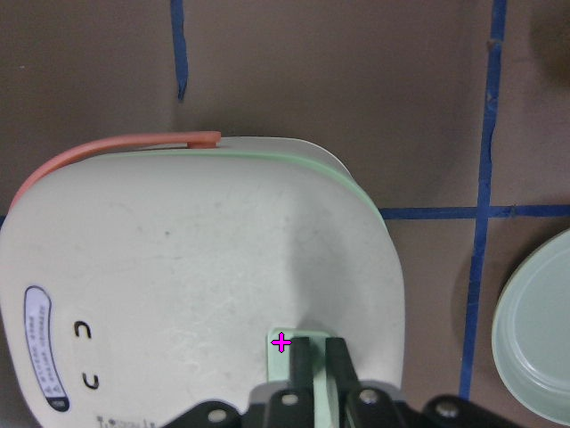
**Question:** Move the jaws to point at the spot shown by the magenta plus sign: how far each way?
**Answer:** 1.5 cm left, 0.7 cm up

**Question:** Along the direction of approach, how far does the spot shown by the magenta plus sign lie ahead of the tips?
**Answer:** 0.5 cm

